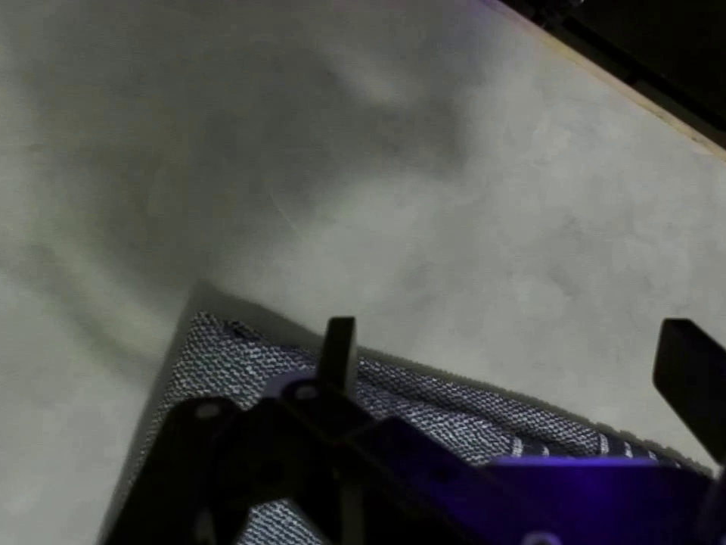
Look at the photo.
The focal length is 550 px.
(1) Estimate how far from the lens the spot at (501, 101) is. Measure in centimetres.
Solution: Depth: 36.6 centimetres.
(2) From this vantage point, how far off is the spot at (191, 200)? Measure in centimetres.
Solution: Looks like 32.5 centimetres.
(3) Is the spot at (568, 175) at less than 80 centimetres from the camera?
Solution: Yes
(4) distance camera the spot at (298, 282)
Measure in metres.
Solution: Somewhere near 0.333 metres.
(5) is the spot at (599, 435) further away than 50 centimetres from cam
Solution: No
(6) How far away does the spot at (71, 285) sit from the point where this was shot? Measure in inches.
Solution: It's about 12.2 inches away.
